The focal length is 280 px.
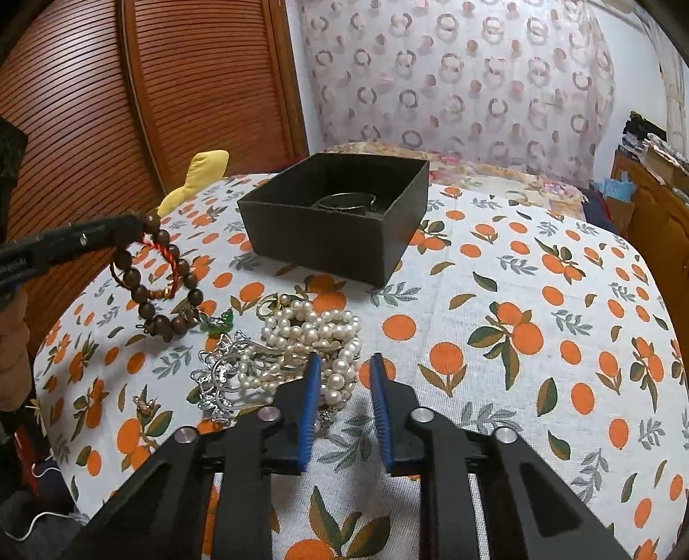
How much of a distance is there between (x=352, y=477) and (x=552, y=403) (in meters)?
0.118

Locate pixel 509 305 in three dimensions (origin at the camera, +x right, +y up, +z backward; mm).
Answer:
(117, -17, -170)

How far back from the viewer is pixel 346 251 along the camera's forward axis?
0.620 feet

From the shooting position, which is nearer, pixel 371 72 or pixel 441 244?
pixel 441 244

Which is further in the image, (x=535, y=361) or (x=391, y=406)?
(x=535, y=361)

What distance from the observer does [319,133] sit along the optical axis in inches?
83.71

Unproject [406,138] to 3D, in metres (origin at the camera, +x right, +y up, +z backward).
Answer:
(0.468, 1.085, -1.869)

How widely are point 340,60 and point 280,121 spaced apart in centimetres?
106.6

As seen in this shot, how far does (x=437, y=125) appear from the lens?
1.699 metres

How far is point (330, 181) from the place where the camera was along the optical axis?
0.978 ft

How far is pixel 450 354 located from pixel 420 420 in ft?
0.288

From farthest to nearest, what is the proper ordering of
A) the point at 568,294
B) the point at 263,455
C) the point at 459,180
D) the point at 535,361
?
the point at 459,180
the point at 568,294
the point at 535,361
the point at 263,455

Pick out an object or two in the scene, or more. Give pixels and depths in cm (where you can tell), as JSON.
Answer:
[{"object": "silver bangle", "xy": [347, 200]}, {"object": "green trinket", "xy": [221, 322], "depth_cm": 18.9}, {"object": "gold ring", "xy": [271, 306]}, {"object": "black open box", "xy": [319, 242], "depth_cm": 19.6}, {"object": "small brooch", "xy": [144, 406], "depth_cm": 13.0}]

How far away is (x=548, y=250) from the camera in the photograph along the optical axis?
0.687ft

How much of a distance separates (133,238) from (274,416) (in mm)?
141

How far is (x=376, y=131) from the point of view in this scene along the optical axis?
1.926 metres

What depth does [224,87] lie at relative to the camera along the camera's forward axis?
0.800 m

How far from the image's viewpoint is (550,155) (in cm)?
139.5
